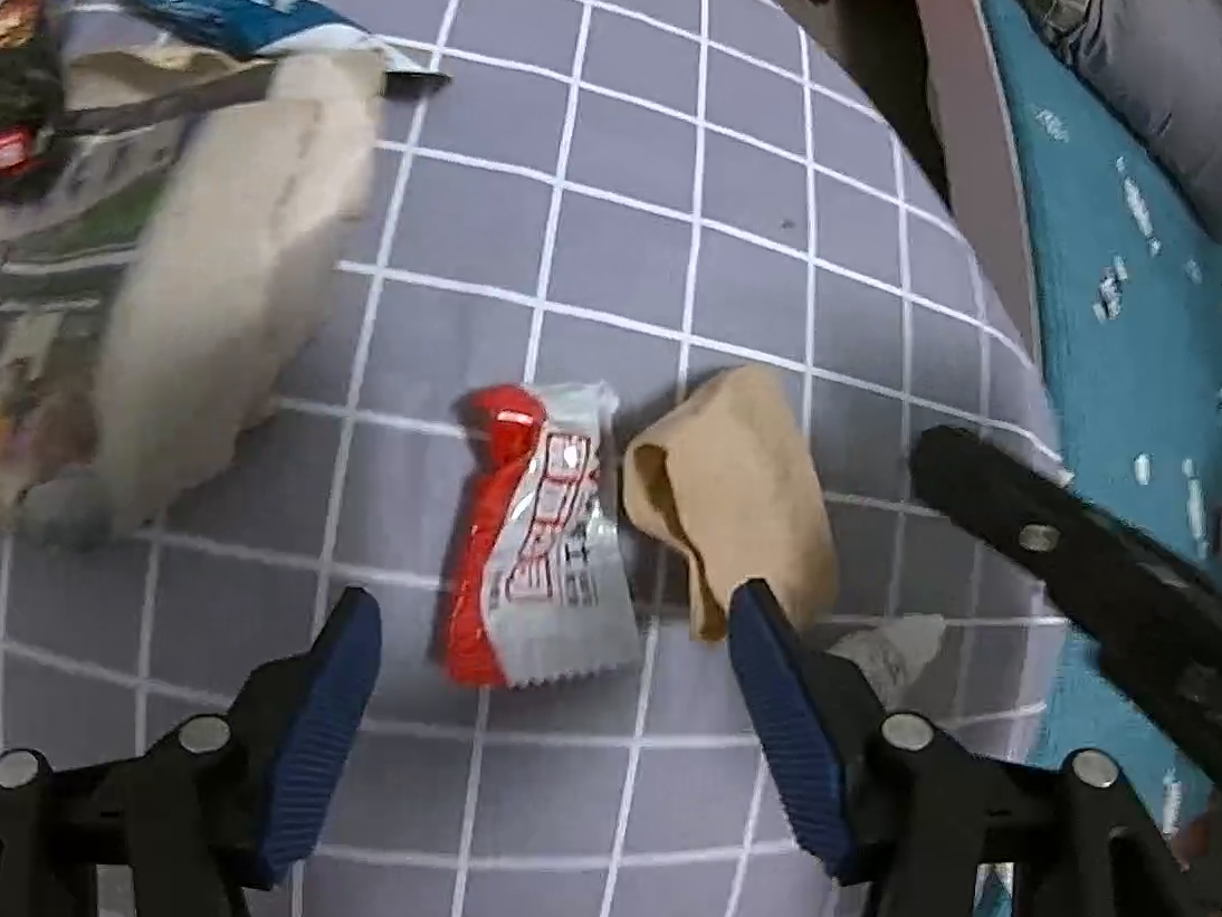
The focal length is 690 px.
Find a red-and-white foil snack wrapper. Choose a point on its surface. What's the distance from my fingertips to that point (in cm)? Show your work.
Where the fingertips would meet: at (549, 601), depth ≈ 13.1 cm
Red-and-white foil snack wrapper: at (534, 536), depth ≈ 14.3 cm
Ahead = object depth − fingertip depth = 14.3 − 13.1 = 1.2 cm
Right of the fingertips ≈ -0.3 cm
Down from the fingertips ≈ -1.1 cm
Distance = √(ahead² + right² + down²) = √(1.2² + (-0.3)² + (-1.1)²) = 1.7 cm
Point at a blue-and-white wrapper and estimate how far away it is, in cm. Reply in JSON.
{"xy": [256, 10], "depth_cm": 13.7}
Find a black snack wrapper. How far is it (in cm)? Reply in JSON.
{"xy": [10, 79], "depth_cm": 10.6}
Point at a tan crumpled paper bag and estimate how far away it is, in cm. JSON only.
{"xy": [724, 490], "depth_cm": 14.4}
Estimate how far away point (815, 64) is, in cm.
20.1
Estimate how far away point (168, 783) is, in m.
0.062
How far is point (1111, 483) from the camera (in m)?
0.642
